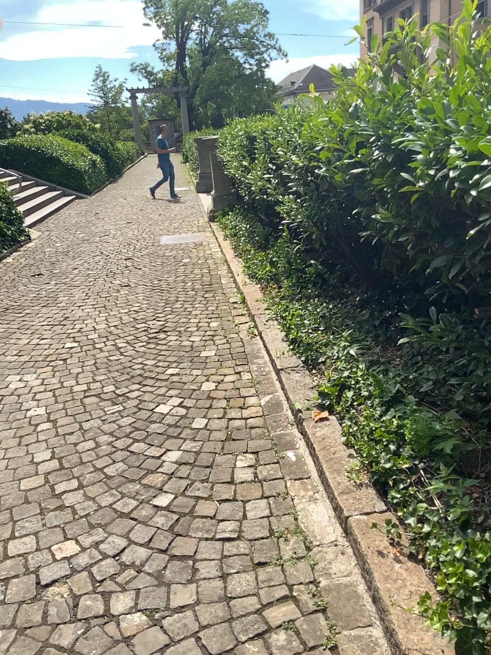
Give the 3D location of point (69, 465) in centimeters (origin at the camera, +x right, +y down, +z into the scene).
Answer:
(-80, 67, 249)

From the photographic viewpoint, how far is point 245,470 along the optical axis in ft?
7.75

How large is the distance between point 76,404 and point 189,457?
0.90m

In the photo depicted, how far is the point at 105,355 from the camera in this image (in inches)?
147

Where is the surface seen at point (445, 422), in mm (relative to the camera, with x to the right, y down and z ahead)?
(768, 390, 2084)

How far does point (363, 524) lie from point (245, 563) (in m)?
0.42

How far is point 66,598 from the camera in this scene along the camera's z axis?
69.4 inches

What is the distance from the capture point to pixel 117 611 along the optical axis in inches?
66.8

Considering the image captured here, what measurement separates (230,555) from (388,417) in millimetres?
848

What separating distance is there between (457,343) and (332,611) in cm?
104

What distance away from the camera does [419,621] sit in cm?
150

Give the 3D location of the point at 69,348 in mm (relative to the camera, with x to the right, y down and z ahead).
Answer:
(-1254, 198, 3889)

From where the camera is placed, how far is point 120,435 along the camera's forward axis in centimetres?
273

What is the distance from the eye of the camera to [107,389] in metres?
3.22

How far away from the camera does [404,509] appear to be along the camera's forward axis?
182 cm

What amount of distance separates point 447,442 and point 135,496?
1256 mm

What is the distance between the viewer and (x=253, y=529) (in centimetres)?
202

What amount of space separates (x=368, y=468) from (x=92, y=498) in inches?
44.6
